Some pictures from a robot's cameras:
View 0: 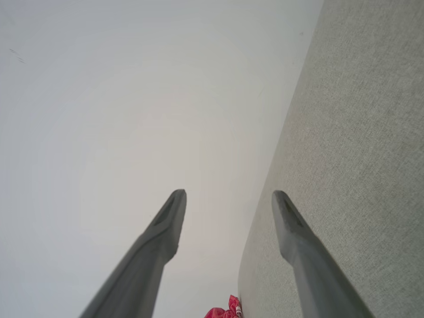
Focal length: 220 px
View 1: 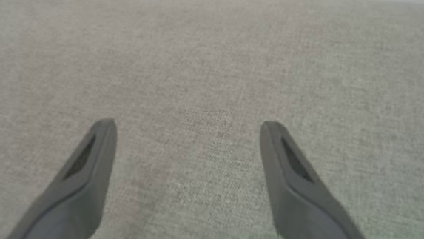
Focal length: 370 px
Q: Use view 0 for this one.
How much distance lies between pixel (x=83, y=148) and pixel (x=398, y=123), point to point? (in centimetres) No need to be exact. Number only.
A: 76
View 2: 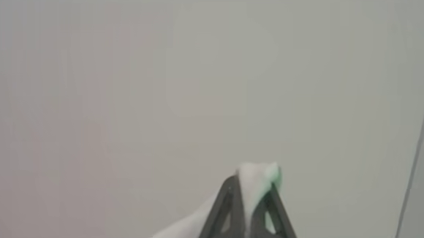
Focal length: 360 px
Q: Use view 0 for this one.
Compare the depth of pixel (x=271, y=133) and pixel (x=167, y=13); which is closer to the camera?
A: pixel (x=167, y=13)
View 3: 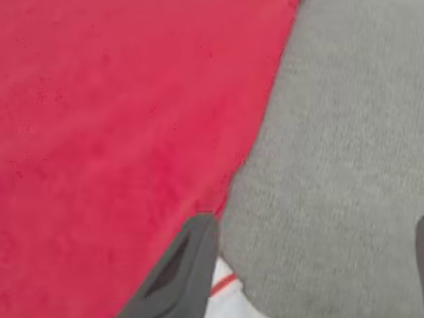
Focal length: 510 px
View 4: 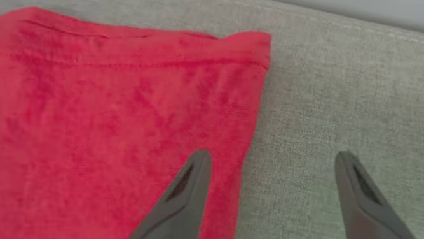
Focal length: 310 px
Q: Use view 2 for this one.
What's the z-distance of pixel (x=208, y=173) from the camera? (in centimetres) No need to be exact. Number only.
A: 29
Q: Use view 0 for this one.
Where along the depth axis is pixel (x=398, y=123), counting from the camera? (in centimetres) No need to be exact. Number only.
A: 14
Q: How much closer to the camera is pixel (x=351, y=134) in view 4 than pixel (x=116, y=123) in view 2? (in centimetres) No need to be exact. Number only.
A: 20
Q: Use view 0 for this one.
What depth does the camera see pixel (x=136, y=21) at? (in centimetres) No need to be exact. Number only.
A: 52
